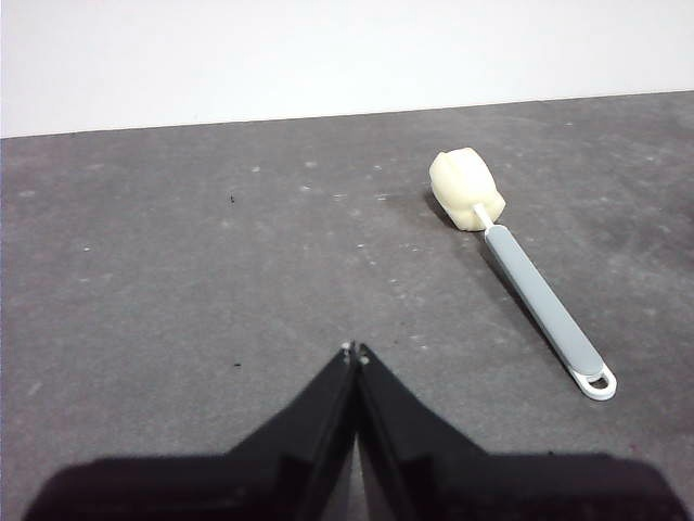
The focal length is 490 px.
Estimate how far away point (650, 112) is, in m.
0.780
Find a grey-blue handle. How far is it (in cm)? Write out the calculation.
Position in the image: (572, 344)
Edges: (530, 310), (553, 294)
Size in the image = sqrt((553 - 530)^2 + (310 - 294)^2) = 28 px
Real size ≈ 1.8 cm
Distance = focal length * real size / size in the image = 490 * 1.8 / 28 = 31.5 cm
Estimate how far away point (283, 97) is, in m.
0.746
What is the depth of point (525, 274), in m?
0.349
